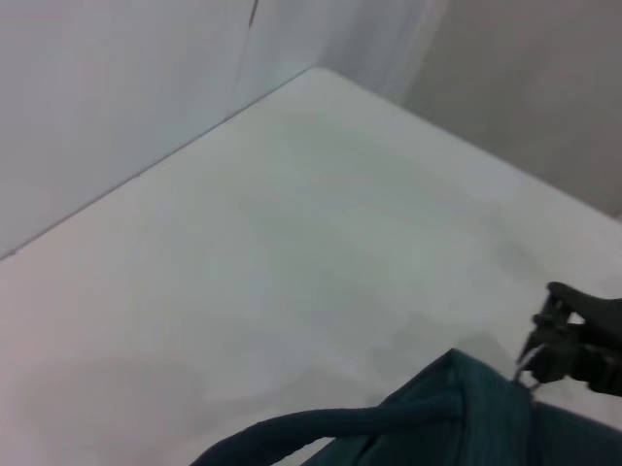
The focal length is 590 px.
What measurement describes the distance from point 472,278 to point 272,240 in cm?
19.8

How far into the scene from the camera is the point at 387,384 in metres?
0.437

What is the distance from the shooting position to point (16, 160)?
35.8cm

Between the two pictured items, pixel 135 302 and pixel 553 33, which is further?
pixel 553 33

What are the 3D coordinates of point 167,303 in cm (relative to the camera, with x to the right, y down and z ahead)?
(-9.9, 4.9, 42.7)

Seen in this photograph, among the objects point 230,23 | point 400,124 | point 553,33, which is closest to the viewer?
point 230,23

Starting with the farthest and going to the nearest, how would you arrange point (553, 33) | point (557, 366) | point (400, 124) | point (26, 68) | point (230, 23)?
point (553, 33)
point (400, 124)
point (230, 23)
point (557, 366)
point (26, 68)

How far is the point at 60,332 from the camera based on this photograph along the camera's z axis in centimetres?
38.3

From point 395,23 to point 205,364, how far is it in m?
0.834

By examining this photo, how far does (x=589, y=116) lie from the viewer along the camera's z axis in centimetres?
147.7

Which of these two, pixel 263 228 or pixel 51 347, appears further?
pixel 263 228

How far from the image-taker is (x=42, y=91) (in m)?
0.345

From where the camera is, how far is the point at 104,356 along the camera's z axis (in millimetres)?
380

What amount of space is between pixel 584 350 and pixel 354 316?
0.170m

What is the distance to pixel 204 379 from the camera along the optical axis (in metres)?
0.392

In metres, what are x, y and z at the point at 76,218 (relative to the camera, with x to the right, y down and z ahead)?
(-0.174, -0.013, 0.454)

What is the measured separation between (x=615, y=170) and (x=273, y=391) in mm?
1412

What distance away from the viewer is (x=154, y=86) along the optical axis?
0.451 m

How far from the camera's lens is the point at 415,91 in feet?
5.364

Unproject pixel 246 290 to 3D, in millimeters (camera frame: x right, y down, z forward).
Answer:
(-45, 43, 460)

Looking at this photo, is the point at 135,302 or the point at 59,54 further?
the point at 135,302

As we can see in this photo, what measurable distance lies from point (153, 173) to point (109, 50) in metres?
0.156

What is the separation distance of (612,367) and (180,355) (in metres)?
0.274
